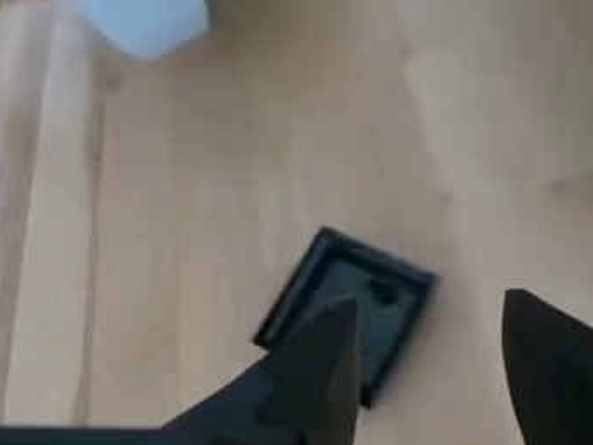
what is distance between the point at (99, 183) and the point at (171, 275)
Give it in cm. Just the number.
Answer: 8.3
Find the distance between the point at (148, 84) and the point at (86, 277). Give it in cm. Just the number.
Answer: 12.8
How far does the point at (86, 277) lie from the point of view of this shot (cm)? Just the number.
Answer: 31.1
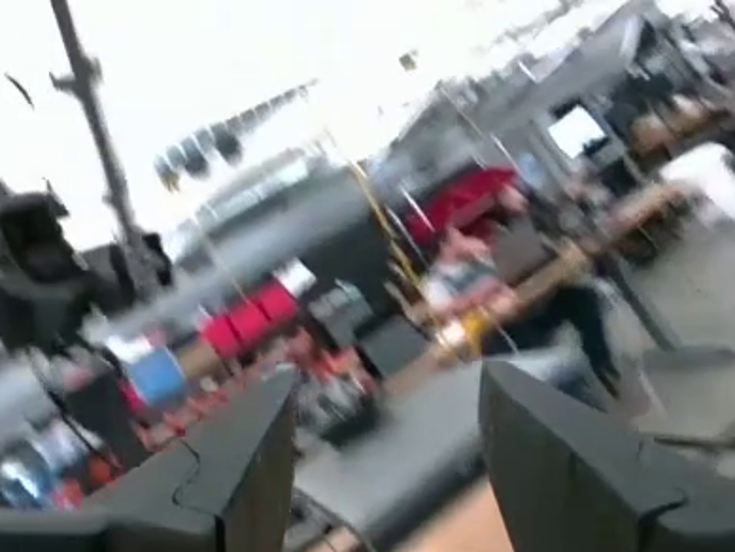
what is distance between the point at (223, 481) and the point at (630, 216)
Give it in cm. Just the number.
Answer: 288.0
Find the distance between the point at (403, 333) and the point at (414, 51). Give it in cm. Just the number.
Answer: 258.6
How far does the point at (630, 216) lie from the point of view of this shot (cm)? Just the number.
Answer: 269.7
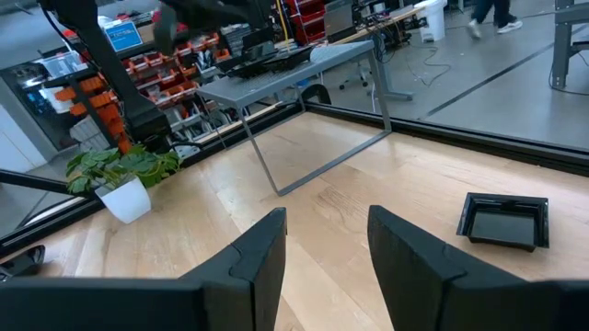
what is distance between the point at (553, 153) and the point at (386, 17)
Give it in cm. Just the number.
Answer: 268.8
Find the distance between the point at (341, 97) and the point at (202, 199). Give it in cm. Just the number.
Answer: 305.9
How far does the point at (202, 199) lie from the point of view of this shot (cm)? Just the number.
Answer: 51.7
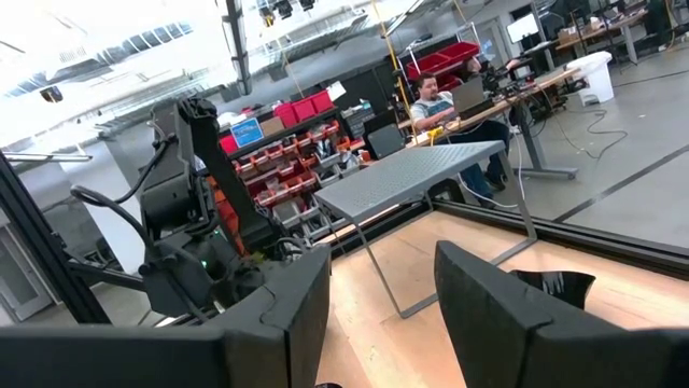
what is distance between the point at (75, 96) and the point at (320, 78)
Give it in cm. Just the number.
Answer: 255.3
Find the distance between the point at (89, 226) and the point at (104, 233). Give it in cm. Just the number.
Answer: 19.1
How far does the point at (599, 249) lie from the point of view of this shot (cm)? Just the number.
Answer: 40.2
